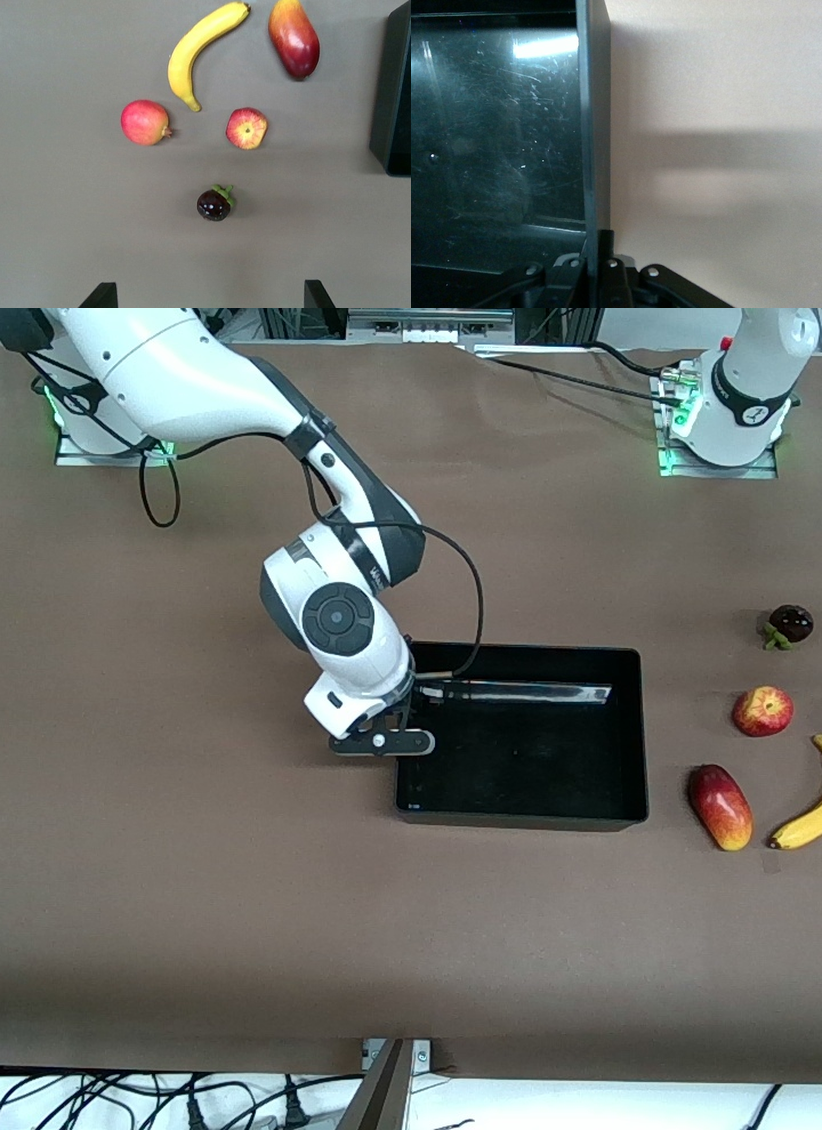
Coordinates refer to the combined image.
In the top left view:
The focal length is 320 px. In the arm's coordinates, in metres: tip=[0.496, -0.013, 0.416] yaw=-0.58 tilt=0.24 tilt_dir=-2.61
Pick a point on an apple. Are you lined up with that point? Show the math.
Apple: at (247, 126)
Spot straight below the gripper: (250, 140)
Error right in the picture ~ -0.006 m
Error up in the picture ~ 0.021 m
Picture right, in the arm's axes = (cos(yaw), sin(yaw)) = (cos(-0.58), sin(-0.58)) = (0.836, -0.548)
Picture up, in the arm's axes = (-sin(yaw), cos(yaw)) = (0.548, 0.836)
Move = error right * picture right + error up * picture up = -0.006 * (0.836, -0.548) + 0.021 * (0.548, 0.836) = (0.006, 0.021) m
Target = tip + move = (0.496, -0.013) + (0.006, 0.021) = (0.502, 0.008) m
Length of the move = sqrt(0.006**2 + 0.021**2) = 0.022 m
Lined up (within 0.02 m)? 0.022 >= 0.02, so no
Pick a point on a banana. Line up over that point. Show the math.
Banana: at (200, 47)
Spot straight below the gripper: (250, 140)
Error right in the picture ~ -0.080 m
Error up in the picture ~ 0.144 m
Picture right, in the arm's axes = (cos(yaw), sin(yaw)) = (cos(-0.58), sin(-0.58)) = (0.836, -0.548)
Picture up, in the arm's axes = (-sin(yaw), cos(yaw)) = (0.548, 0.836)
Move = error right * picture right + error up * picture up = -0.080 * (0.836, -0.548) + 0.144 * (0.548, 0.836) = (0.012, 0.164) m
Target = tip + move = (0.496, -0.013) + (0.012, 0.164) = (0.508, 0.151) m
Length of the move = sqrt(0.012**2 + 0.164**2) = 0.164 m
Lined up before the move (within 0.02 m)? 0.164 >= 0.02, so no
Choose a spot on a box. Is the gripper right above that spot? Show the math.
Box: at (386, 92)
Spot straight below the gripper: (250, 140)
Error right in the picture ~ 0.201 m
Error up in the picture ~ 0.072 m
Picture right, in the arm's axes = (cos(yaw), sin(yaw)) = (cos(-0.58), sin(-0.58)) = (0.836, -0.548)
Picture up, in the arm's axes = (-sin(yaw), cos(yaw)) = (0.548, 0.836)
Move = error right * picture right + error up * picture up = 0.201 * (0.836, -0.548) + 0.072 * (0.548, 0.836) = (0.207, -0.050) m
Target = tip + move = (0.496, -0.013) + (0.207, -0.050) = (0.703, -0.063) m
Length of the move = sqrt(0.207**2 + (-0.050)**2) = 0.213 m
Lined up (within 0.02 m)? 0.213 >= 0.02, so no
